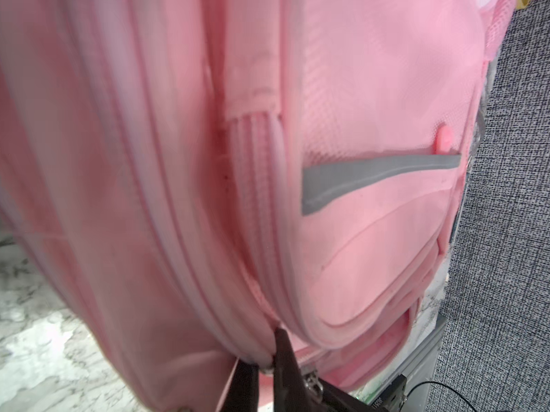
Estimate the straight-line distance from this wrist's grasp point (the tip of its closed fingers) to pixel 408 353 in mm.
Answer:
468

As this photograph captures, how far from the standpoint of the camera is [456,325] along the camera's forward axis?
0.54 m

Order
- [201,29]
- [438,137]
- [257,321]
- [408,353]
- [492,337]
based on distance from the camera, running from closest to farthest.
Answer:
1. [201,29]
2. [257,321]
3. [438,137]
4. [408,353]
5. [492,337]

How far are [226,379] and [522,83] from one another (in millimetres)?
625

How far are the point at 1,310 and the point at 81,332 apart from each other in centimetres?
2.8

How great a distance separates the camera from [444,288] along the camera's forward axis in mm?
503

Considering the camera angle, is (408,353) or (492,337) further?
(492,337)

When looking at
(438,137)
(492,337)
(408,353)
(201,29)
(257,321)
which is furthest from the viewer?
(492,337)

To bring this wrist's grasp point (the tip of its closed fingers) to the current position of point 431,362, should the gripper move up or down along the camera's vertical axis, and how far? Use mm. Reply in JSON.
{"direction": "down", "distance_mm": 282}

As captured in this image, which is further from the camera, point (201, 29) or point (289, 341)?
point (289, 341)

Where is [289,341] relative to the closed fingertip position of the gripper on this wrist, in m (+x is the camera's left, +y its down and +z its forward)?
(-0.013, -0.004, -0.008)

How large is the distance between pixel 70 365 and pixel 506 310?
67.5cm

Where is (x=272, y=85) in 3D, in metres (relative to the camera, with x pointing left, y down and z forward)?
(0.001, -0.025, 0.051)

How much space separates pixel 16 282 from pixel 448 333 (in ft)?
2.38

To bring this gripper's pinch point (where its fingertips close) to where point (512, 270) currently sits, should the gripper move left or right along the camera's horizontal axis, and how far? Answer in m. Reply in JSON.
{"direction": "right", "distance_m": 0.453}

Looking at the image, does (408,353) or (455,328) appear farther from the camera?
(455,328)

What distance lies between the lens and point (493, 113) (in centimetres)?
46.7

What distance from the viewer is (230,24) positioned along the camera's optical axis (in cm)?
5.0

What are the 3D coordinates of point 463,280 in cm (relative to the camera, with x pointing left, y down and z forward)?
(-40.0, 14.9, 52.6)

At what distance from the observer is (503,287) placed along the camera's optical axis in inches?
19.02

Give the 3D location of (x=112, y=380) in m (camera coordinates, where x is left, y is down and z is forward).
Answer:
(0.079, 0.079, 0.106)

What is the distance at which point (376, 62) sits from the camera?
8.4 cm

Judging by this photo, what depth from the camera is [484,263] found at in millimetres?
499

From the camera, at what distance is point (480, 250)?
0.50m

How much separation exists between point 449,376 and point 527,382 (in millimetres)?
130

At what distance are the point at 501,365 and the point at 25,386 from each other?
0.72 metres

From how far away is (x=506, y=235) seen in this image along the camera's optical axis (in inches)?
18.58
